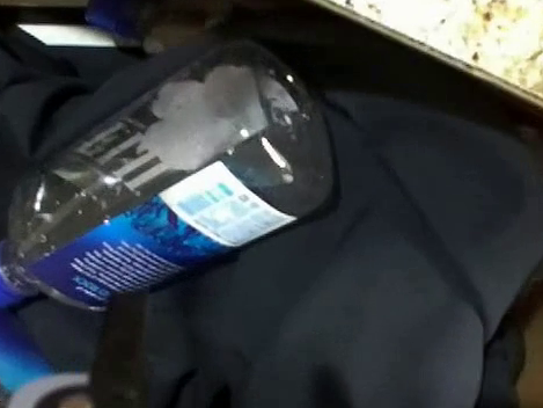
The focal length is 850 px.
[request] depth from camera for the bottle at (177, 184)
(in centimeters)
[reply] 32 centimeters.
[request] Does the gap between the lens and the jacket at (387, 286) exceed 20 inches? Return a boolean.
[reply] false
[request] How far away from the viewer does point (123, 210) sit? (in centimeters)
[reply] It's roughly 33 centimeters from the lens.
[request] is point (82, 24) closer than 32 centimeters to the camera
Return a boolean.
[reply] false
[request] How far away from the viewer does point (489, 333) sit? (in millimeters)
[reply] Its depth is about 335 millimeters.
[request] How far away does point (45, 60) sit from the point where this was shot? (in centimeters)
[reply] The depth is 42 centimeters.
